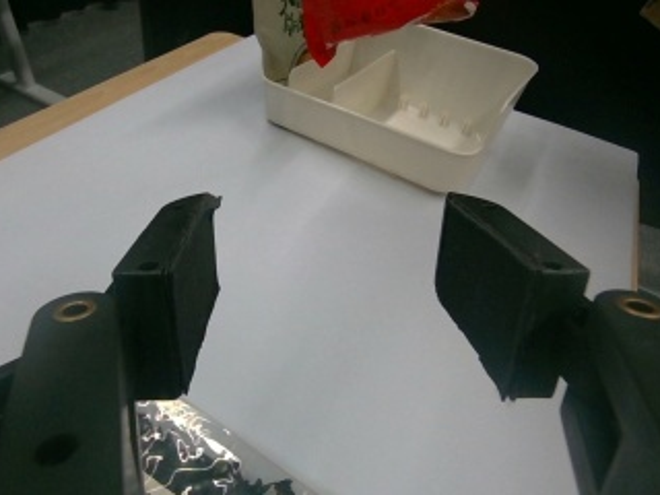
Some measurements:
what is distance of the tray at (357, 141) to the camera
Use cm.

41.5

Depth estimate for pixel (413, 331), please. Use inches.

12.1

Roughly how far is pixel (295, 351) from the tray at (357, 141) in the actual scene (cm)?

21.6

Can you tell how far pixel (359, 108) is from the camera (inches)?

18.5

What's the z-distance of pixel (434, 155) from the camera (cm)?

38.5

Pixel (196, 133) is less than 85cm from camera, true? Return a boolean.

True

